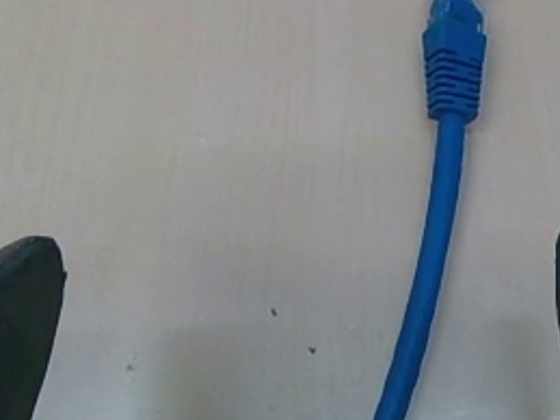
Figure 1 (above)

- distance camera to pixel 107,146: 20.6 centimetres
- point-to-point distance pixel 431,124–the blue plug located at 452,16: 2.8 centimetres
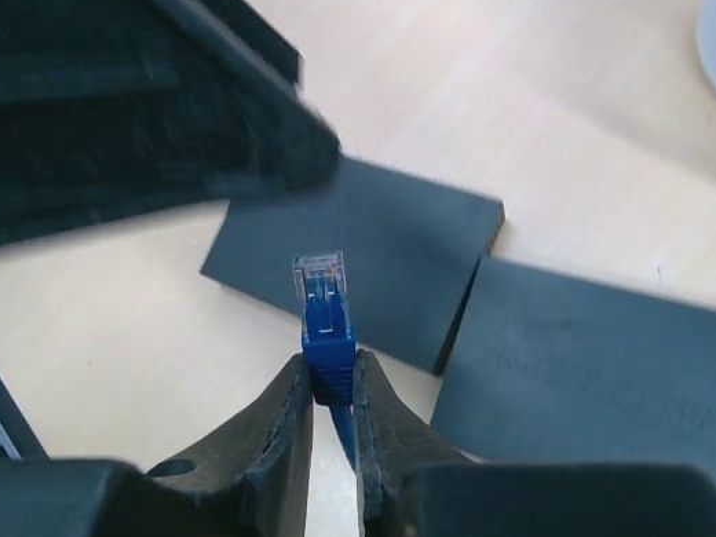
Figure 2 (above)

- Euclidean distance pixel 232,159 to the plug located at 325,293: 4.1 centimetres
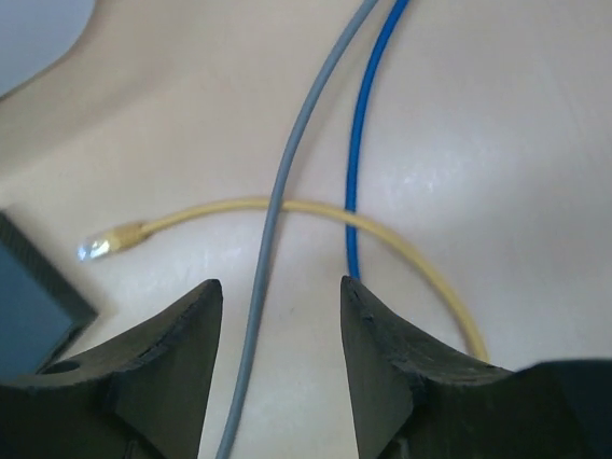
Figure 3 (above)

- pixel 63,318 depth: 23.9 centimetres
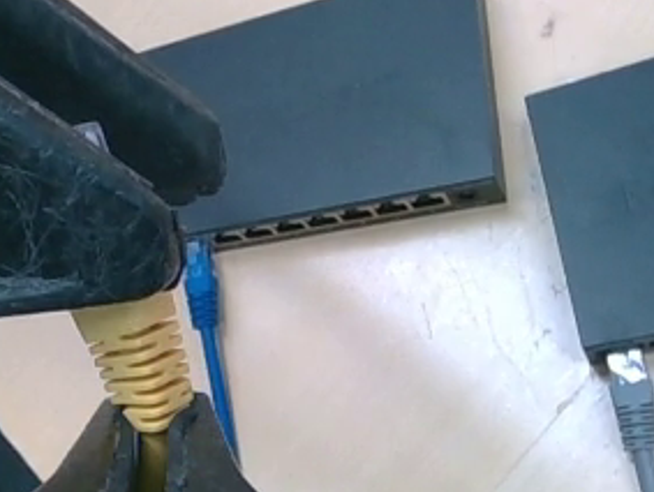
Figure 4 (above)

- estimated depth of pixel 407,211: 37.0 centimetres
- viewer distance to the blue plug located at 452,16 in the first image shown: 20.1 centimetres
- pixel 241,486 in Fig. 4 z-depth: 10.0 centimetres
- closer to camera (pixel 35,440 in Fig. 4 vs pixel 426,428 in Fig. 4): pixel 426,428 in Fig. 4
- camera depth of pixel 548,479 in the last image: 32.7 centimetres
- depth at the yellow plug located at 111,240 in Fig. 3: 26.1 centimetres
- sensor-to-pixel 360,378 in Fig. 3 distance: 10.4 centimetres
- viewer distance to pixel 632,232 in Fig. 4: 32.3 centimetres
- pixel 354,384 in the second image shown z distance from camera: 11.6 centimetres
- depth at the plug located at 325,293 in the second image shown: 13.0 centimetres
